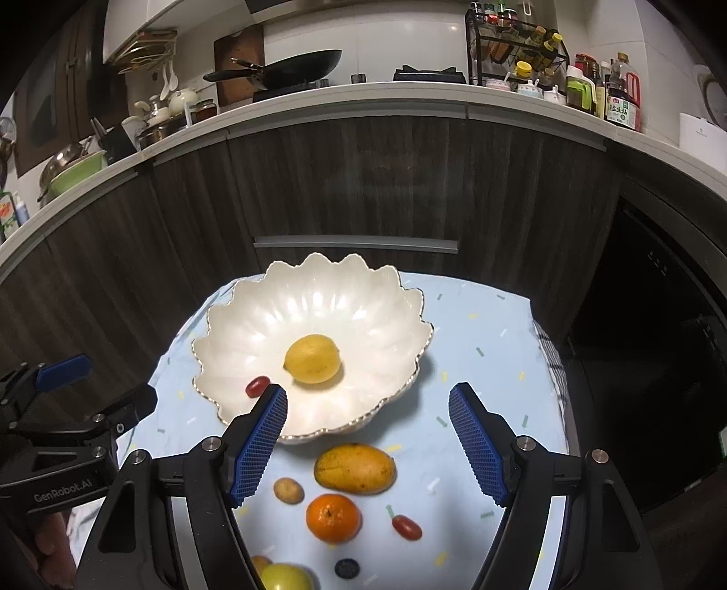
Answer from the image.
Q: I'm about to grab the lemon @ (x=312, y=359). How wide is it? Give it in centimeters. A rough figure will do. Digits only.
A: 6
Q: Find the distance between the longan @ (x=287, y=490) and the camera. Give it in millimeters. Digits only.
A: 211
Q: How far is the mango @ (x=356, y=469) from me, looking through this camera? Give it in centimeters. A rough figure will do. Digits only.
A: 22
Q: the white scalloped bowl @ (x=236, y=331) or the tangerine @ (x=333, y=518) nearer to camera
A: tangerine
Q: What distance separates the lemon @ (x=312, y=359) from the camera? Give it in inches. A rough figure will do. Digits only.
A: 11
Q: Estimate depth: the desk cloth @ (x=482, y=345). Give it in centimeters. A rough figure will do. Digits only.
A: 35
